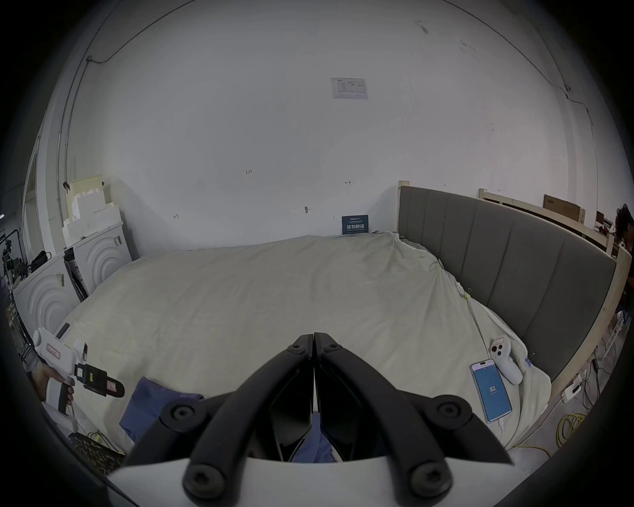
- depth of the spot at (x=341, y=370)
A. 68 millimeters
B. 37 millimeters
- A.
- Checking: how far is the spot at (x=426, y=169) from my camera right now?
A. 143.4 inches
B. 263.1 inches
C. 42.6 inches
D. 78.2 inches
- C.
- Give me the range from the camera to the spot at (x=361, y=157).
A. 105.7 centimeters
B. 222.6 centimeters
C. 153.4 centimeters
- A.
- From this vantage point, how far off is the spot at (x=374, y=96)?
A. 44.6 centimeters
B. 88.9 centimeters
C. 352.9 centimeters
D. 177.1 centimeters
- B.
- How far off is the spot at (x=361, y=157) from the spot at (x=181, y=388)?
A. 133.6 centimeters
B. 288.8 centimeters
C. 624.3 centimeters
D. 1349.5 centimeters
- A.
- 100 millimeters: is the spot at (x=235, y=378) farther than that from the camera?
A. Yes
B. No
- A.
